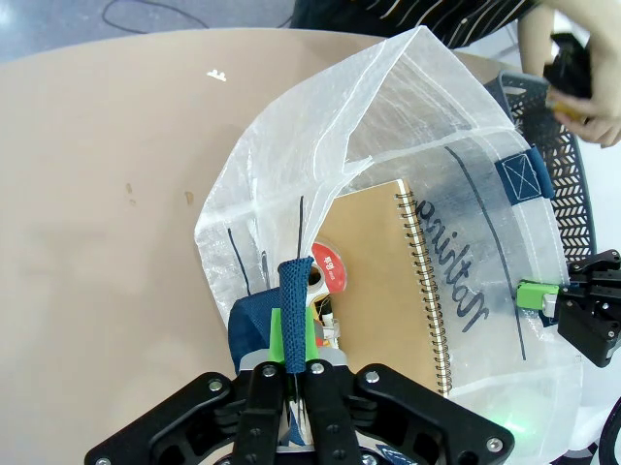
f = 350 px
1. Of pixel (539, 289) and pixel (135, 141), which sits deeper in the scene?
pixel (135, 141)
2. Need depth of the notebook near (388, 280) from the camera. Use inches.
11.9
3. Compute the depth of pixel (264, 61) in camera coordinates. Use inches.
14.6
4. Which one is deeper in the image, pixel (212, 110) or pixel (69, 15)?
pixel (69, 15)
